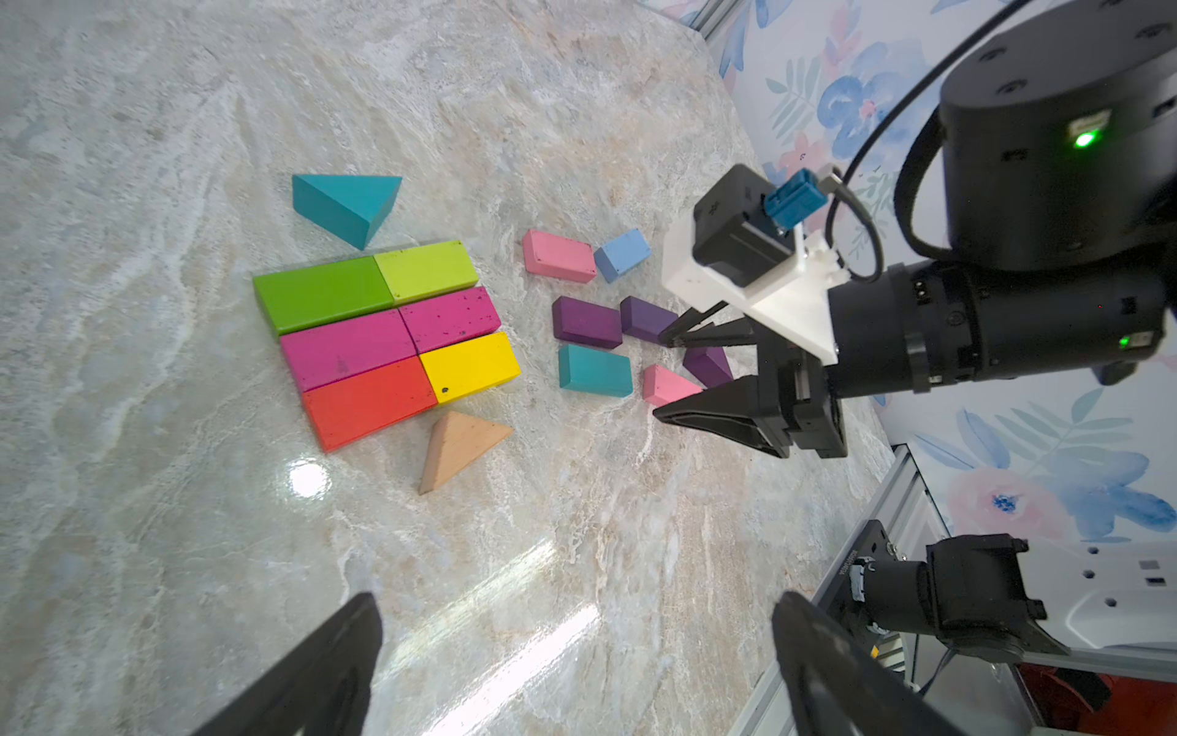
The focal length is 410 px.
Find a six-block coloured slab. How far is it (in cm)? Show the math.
Location: (443, 320)
Edge pixels: (408, 331), (493, 306)
Apparent span = sqrt((493 - 408)^2 + (331 - 306)^2) = 89 px
True span: about 5.7 cm
Distance = focal length * true span / apparent span = 410 * 5.7 / 89 = 26.3 cm
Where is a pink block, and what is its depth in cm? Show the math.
Location: (333, 351)
Edge pixels: (339, 321), (356, 373)
Apparent span = sqrt((356 - 339)^2 + (373 - 321)^2) = 55 px
True span: about 2.8 cm
Distance = focal length * true span / apparent span = 410 * 2.8 / 55 = 20.9 cm
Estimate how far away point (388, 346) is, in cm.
23.3
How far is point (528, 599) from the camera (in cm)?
25.0
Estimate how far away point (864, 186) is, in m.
0.605
